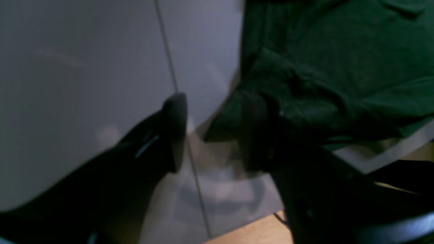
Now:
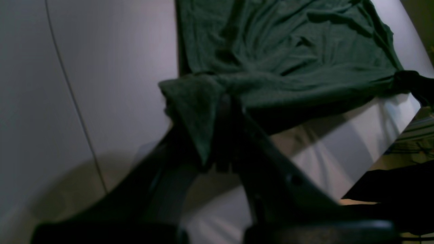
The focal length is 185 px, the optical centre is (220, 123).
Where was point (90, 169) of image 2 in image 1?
[156, 37]
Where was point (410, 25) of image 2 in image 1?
out of view
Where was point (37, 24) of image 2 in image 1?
out of view
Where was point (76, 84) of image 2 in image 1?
out of view
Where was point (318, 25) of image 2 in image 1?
out of view
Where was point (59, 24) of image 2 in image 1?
out of view
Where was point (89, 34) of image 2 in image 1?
out of view
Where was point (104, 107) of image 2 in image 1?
out of view
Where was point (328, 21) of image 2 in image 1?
out of view
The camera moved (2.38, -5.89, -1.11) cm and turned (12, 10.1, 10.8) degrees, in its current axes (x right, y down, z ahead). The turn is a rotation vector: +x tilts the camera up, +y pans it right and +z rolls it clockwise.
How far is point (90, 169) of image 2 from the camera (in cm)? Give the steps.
Match in image 1: (156, 37)
Lens distortion: small
With the camera's turn undone = (156, 37) rotated by (-12, -10.1, -10.8) degrees = (110, 92)
Shift in y = 92 - 169 = -77 px
Pixels from centre = 92 - 123 = -31 px
Depth = (focal length * move down - pixels from centre * move ahead) / shift = (185 * (-5.89) - (-31) * (-1.11)) / (-77) = (-1089.65 - 34.41) / (-77) = -1124.06 / (-77) = 14.6 cm
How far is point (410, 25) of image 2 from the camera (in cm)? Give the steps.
Match in image 1: out of view, so can't triangulate
Depth by eye ~ 65.0 cm
